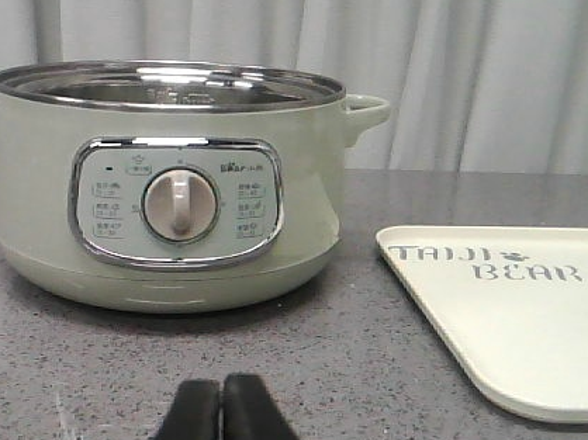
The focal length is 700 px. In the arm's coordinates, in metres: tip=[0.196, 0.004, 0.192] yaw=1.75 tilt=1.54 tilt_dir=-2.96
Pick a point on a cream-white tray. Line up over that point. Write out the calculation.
Cream-white tray: at (559, 319)
Spot straight below the gripper: below the image
Error right in the image ≈ 0.223 m
Error up in the image ≈ 0.282 m
Image right, in the arm's axes = (cos(yaw), sin(yaw)) = (cos(1.75), sin(1.75)) = (-0.178, 0.984)
Image up, in the arm's axes = (-sin(yaw), cos(yaw)) = (-0.984, -0.178)
Move = error right × image right + error up × image up = 0.223 × (-0.178, 0.984) + 0.282 × (-0.984, -0.178) = (-0.317, 0.169) m
Goal = tip + move = (0.196, 0.004) + (-0.317, 0.169) = (-0.121, 0.173) m
Length of the move = √((-0.317)² + 0.169²) = 0.359 m
Lined up before the move (within 0.02 m)? 0.359 ≥ 0.02, so no
